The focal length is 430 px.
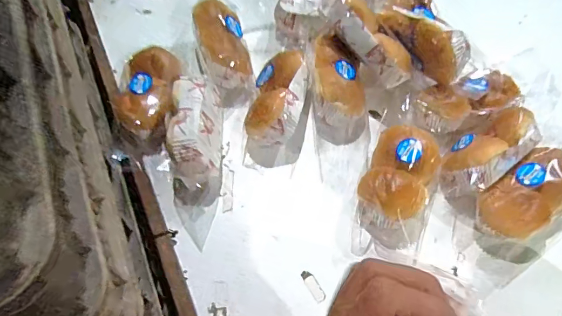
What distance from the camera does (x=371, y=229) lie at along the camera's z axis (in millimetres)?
470

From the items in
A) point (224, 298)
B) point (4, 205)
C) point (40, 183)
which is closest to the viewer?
point (4, 205)

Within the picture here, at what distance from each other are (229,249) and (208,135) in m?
0.137

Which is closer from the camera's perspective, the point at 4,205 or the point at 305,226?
the point at 4,205

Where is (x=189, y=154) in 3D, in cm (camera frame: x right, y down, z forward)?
(-10.2, -0.3, 48.6)

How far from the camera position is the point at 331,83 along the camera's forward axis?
0.561 meters

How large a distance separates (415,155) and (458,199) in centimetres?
7.1

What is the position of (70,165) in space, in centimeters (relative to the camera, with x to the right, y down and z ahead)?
(-17.7, 0.7, 37.1)

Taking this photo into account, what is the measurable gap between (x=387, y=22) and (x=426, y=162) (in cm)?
20.5

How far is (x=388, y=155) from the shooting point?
19.75 inches

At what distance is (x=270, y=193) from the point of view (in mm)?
529

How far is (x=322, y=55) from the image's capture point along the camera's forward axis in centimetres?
58.0

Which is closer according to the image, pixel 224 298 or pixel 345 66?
pixel 224 298

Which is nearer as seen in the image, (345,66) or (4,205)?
(4,205)

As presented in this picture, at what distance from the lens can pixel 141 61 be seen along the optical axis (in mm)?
602

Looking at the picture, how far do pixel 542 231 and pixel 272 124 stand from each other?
1.084ft

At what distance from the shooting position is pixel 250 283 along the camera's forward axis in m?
0.468

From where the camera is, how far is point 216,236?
500mm

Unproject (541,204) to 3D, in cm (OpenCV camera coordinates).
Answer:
(29.1, 5.3, 46.6)

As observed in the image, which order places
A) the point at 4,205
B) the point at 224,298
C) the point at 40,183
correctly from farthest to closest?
the point at 224,298, the point at 40,183, the point at 4,205

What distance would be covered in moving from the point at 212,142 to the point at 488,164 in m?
0.319

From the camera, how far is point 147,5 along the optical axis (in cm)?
73.8

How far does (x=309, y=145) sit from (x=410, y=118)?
0.486 feet
